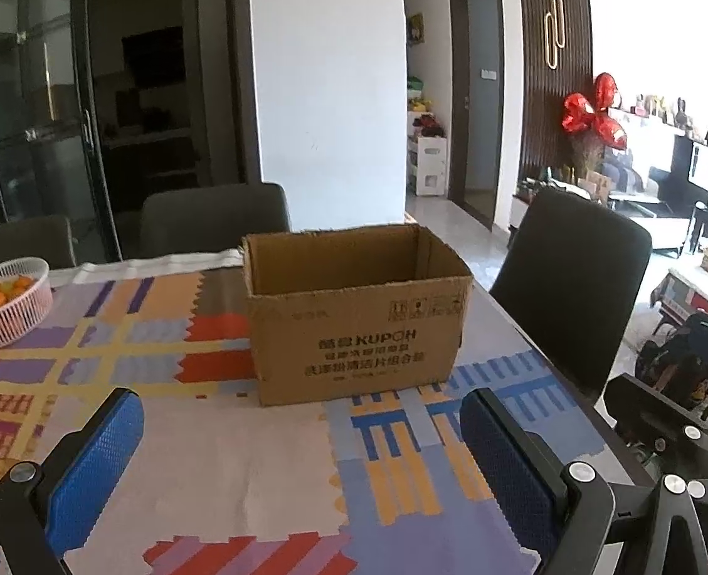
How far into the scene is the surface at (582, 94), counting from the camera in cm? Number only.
221.5

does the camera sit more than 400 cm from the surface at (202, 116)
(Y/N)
N

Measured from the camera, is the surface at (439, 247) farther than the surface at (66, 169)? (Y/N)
N

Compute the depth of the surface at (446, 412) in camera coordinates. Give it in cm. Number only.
41.9

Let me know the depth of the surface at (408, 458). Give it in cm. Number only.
36.4

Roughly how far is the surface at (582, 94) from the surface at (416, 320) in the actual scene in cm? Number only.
284.1

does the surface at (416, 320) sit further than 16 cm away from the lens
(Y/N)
Y

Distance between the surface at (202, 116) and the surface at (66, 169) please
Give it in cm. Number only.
70.9

